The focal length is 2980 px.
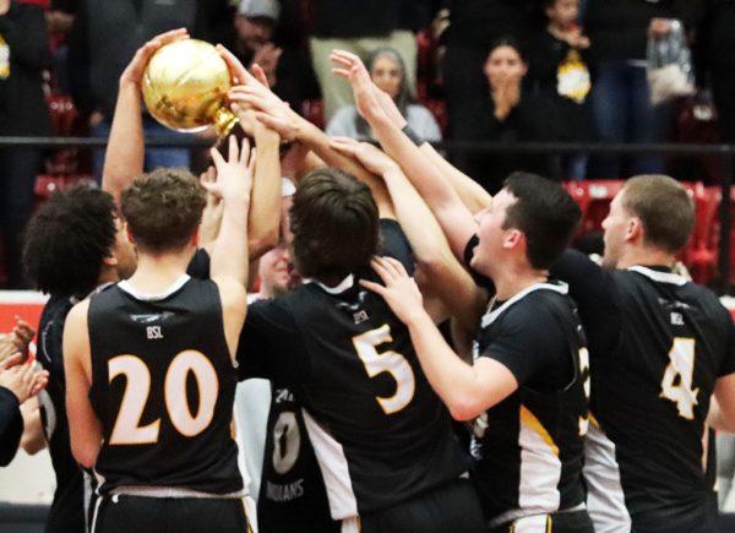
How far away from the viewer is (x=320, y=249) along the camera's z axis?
845 cm

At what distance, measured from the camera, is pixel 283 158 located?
31.2ft

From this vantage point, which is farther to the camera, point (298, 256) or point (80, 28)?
point (80, 28)

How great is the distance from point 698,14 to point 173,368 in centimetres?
1032

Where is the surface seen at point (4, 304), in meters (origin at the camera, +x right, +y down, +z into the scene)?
(-1.76, 0.18, 14.44)

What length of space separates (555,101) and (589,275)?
7.55 metres

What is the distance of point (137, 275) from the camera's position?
8.36m

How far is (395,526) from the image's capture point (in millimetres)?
8516

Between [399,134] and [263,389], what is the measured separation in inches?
115

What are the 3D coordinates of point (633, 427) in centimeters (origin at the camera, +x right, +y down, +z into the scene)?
(86, 52, 962)

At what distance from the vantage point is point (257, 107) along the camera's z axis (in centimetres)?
896

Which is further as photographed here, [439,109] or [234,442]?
[439,109]

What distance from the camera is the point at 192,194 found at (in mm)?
8375

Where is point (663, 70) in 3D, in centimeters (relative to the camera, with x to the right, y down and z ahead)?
(168, -111, 1694)

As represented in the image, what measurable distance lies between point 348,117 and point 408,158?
6559 mm

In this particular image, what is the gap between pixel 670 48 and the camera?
17.0 metres

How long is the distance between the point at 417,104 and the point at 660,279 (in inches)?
272

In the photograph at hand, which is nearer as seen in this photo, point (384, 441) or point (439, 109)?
point (384, 441)

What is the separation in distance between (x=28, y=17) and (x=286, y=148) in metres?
7.03

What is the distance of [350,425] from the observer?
855 cm

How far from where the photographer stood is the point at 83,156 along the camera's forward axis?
16.7 metres
